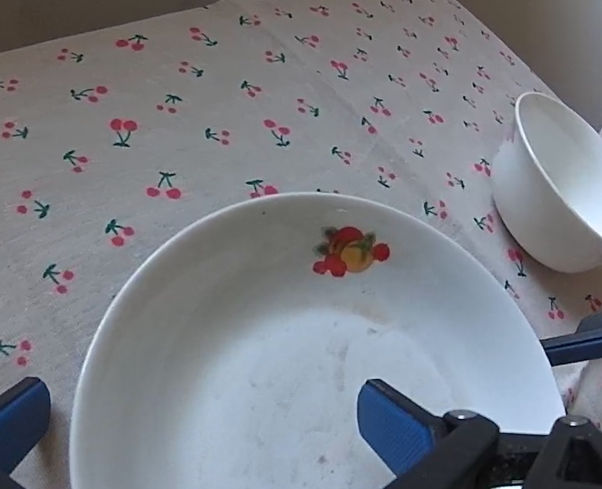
Depth-wise, the spot at column 249, row 116 or the cherry tablecloth at pixel column 74, row 158: which comes first?
Answer:
The cherry tablecloth at pixel column 74, row 158.
Depth-wise, the spot at column 215, row 300 or the spot at column 234, row 88: which comes first?
Answer:
The spot at column 215, row 300.
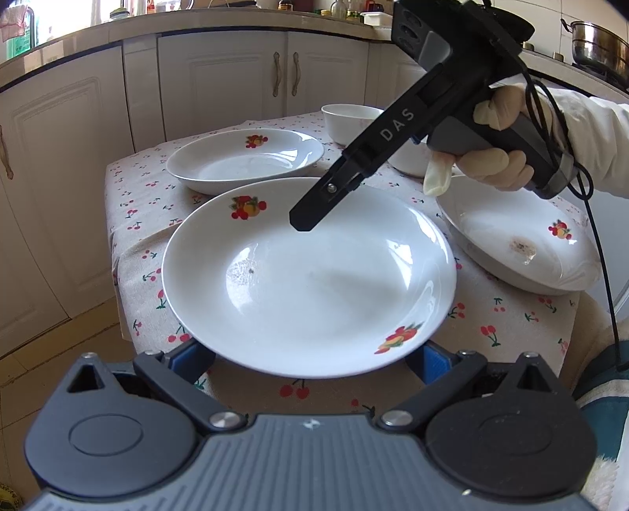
Depth-wise, the stained plate at pixel column 519, row 243 or the spot at column 511, row 386: which comes first?
Answer:
The spot at column 511, row 386.
Depth-wise, the spot at column 402, row 74 or the spot at column 359, row 351: which comes first?
Answer:
The spot at column 359, row 351.
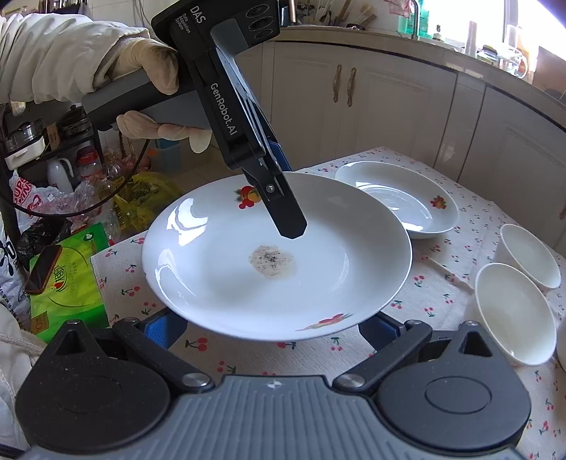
Depth-wise, the green box at pixel column 67, row 279 or the brown stain at pixel column 272, row 261: which comes first?
Answer:
The brown stain.
Depth-wise, the spot at column 168, row 340 or the spot at column 224, row 345: which comes first?
Answer:
The spot at column 168, row 340.
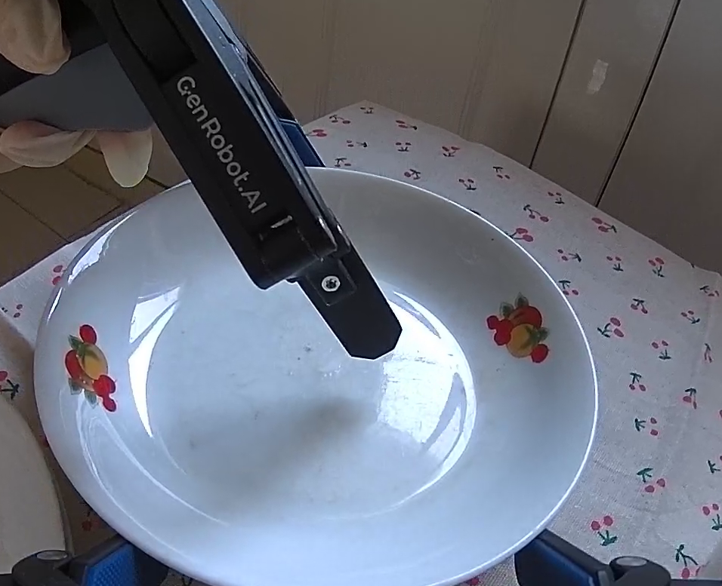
Depth-wise, the spot at column 319, row 373 or the spot at column 678, row 382: which comes first?
Answer:
The spot at column 319, row 373.
Depth-wise, the spot at column 673, row 96 or the fruit-print plate at pixel column 301, row 450: which comes first?
Answer:
The fruit-print plate at pixel column 301, row 450.
